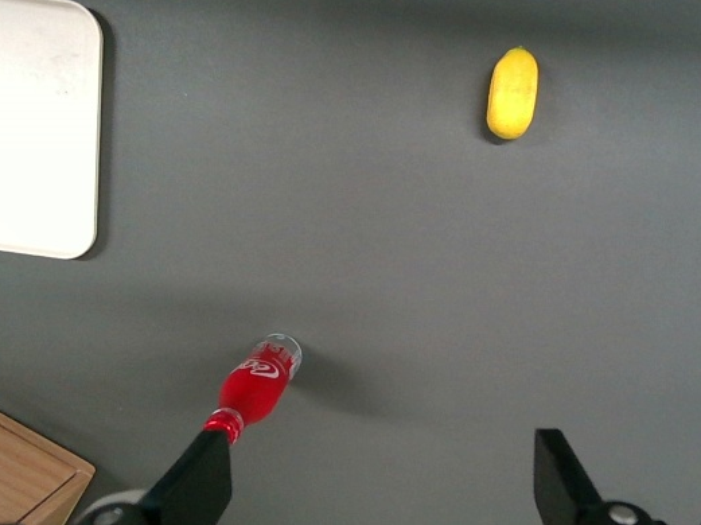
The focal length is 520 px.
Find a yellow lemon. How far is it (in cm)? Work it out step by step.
Location: (513, 92)
Edges: (508, 140), (518, 46)
Apparent size = sqrt((518 - 508)^2 + (140 - 46)^2) = 95 px
Real size: about 9.1 cm
Distance from the camera = focal length * real size / apparent size = 520 * 9.1 / 95 = 49.8 cm
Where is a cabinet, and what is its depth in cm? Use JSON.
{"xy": [12, 470], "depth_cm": 55.1}
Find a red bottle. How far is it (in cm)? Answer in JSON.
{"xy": [252, 391], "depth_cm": 46.2}
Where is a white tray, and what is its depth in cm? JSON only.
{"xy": [26, 112], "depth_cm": 54.6}
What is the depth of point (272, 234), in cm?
57.3
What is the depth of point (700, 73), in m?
0.55
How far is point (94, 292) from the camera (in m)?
0.58
